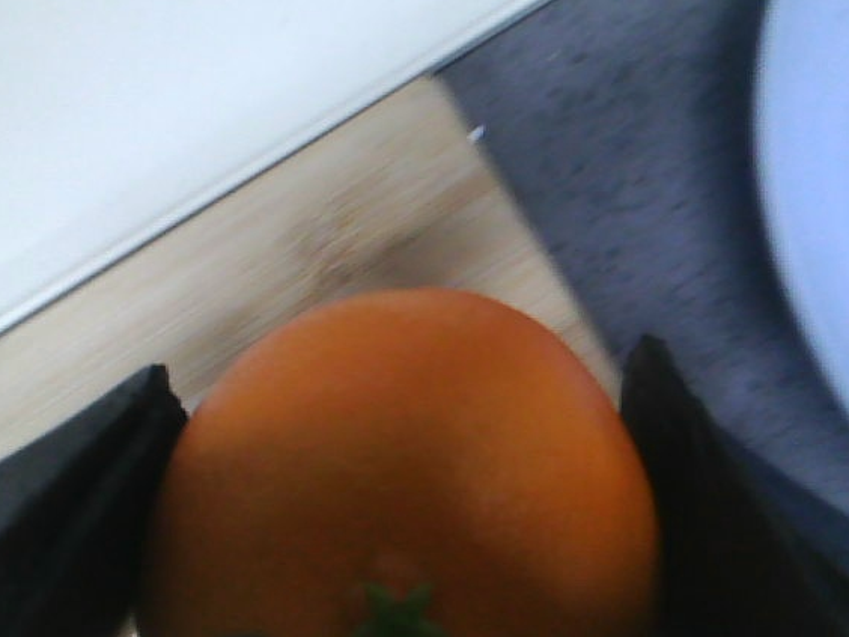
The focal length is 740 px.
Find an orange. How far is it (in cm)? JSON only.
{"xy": [410, 443], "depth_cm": 8.2}
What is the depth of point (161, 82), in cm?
20.0
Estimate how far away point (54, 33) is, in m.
0.20
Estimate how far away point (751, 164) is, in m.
0.19
